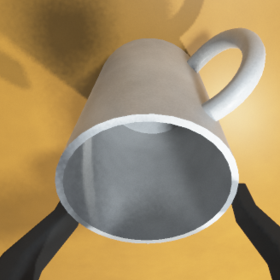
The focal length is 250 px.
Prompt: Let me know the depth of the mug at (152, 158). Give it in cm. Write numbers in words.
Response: nineteen centimetres

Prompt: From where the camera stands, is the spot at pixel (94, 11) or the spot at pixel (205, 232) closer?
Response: the spot at pixel (94, 11)

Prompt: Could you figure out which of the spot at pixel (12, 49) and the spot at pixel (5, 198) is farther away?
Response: the spot at pixel (5, 198)

